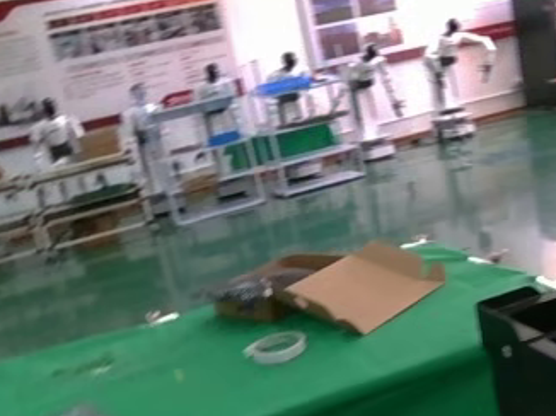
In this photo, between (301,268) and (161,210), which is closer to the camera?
(301,268)

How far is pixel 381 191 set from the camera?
5.892 m

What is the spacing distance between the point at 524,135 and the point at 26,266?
511.9cm

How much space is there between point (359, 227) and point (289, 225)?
30.90 inches

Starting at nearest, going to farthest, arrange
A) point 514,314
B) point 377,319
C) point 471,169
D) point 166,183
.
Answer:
point 514,314
point 377,319
point 471,169
point 166,183

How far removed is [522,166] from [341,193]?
5.346ft

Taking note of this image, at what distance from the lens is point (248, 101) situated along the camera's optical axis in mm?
7024

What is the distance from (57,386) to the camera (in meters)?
1.119

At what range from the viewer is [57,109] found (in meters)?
7.400

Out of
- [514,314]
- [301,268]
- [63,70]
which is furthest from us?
[63,70]

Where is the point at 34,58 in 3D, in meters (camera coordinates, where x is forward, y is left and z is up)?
(7.292, 2.549, 1.553)

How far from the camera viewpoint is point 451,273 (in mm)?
1228

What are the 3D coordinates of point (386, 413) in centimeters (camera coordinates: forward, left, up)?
(88.1, -14.7, -27.8)

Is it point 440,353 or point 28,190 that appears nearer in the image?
point 440,353

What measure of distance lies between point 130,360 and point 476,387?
0.593 meters

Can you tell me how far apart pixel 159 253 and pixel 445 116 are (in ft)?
12.240

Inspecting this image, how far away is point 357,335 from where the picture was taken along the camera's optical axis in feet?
3.432

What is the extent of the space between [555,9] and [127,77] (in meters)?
4.708

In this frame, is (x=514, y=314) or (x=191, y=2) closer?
(x=514, y=314)

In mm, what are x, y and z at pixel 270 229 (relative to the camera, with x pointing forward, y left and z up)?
(5538, 59, -184)

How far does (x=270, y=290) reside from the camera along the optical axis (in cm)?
119.3

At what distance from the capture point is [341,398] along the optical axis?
867 millimetres

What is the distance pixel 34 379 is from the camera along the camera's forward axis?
3.841 ft
